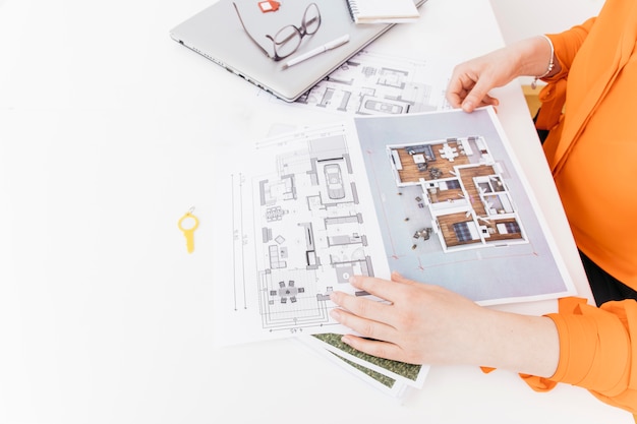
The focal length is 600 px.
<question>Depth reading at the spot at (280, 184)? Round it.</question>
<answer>around 88 cm</answer>
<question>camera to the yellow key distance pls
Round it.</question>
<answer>around 86 cm</answer>
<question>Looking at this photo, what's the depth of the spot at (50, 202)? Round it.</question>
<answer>around 88 cm</answer>
